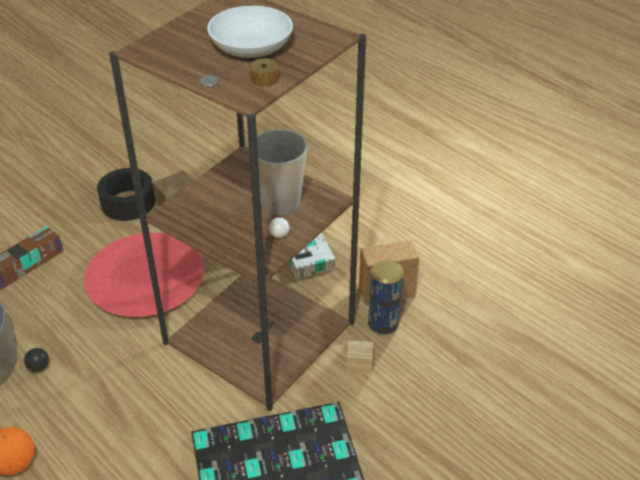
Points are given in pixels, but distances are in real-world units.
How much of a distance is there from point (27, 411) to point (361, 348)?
21.22 inches

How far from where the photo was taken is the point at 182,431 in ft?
4.40

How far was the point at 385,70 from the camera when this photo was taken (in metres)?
2.11

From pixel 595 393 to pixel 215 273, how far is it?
691 mm

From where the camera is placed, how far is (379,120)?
6.410 ft

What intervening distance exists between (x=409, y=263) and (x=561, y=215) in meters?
0.41

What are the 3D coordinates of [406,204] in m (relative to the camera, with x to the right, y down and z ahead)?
(0.173, -0.071, 1.740)

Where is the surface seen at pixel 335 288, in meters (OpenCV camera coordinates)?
(0.028, 0.088, 1.568)

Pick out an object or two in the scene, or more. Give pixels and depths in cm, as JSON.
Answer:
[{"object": "cup", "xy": [281, 176], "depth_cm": 122.8}]

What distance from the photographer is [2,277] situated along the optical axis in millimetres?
1552

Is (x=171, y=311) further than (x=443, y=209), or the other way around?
(x=443, y=209)

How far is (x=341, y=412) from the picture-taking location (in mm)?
1354

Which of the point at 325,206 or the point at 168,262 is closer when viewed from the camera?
the point at 325,206

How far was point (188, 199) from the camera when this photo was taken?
1314 millimetres

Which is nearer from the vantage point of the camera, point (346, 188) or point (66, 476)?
point (66, 476)

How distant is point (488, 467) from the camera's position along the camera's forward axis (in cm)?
129.6

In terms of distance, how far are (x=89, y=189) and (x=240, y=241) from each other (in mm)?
646

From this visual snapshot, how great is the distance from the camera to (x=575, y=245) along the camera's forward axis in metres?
1.65
